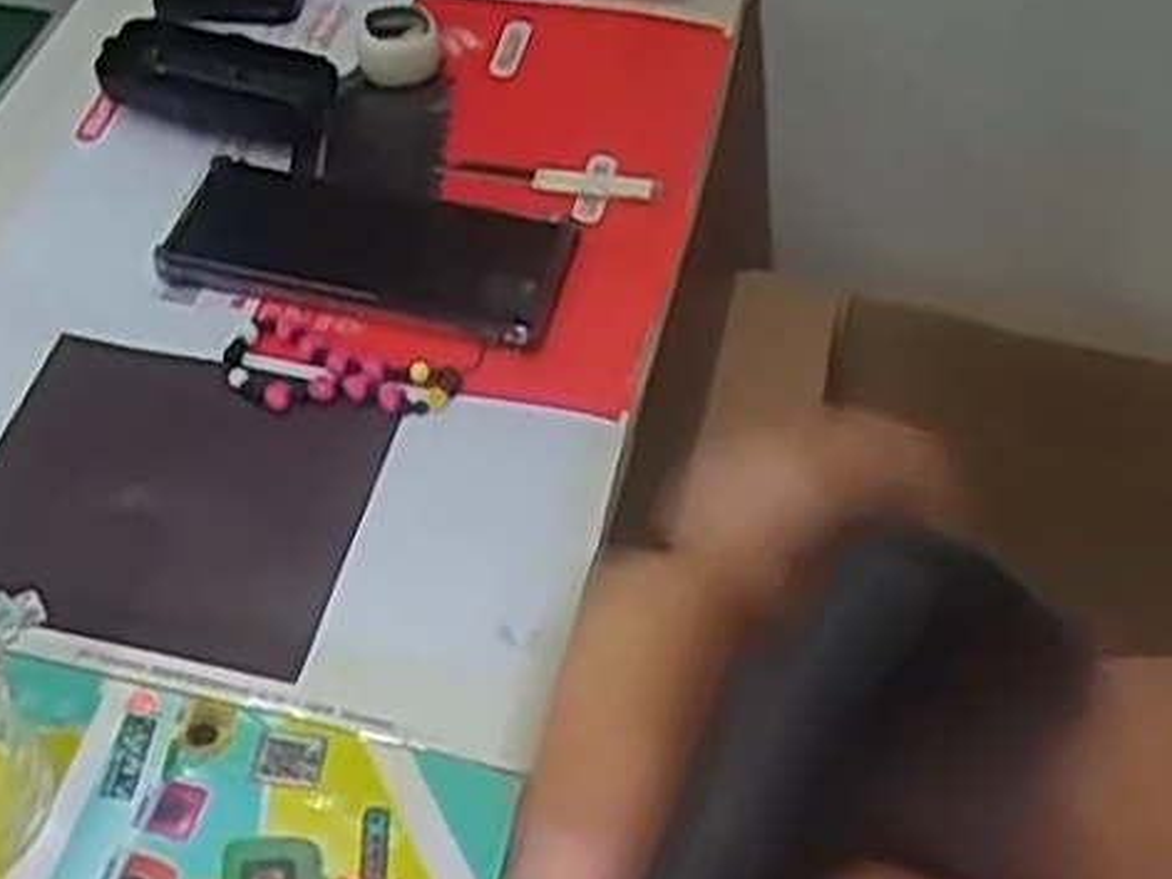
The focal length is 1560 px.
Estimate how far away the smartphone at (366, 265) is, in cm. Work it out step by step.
Edges: (177, 219), (561, 291)
True size parallel to the image plane ≈ 16.5 cm
Apparent size = √((561 - 177)² + (291 - 219)²) = 391 px
Depth = focal length · true size / apparent size = 1560 · 16.5 / 391 = 65.8 cm
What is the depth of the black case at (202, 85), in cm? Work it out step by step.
Edges: (99, 53), (329, 112)
True size parallel to the image plane ≈ 11.1 cm
Apparent size = √((329 - 99)² + (112 - 53)²) = 237 px
Depth = focal length · true size / apparent size = 1560 · 11.1 / 237 = 73.1 cm
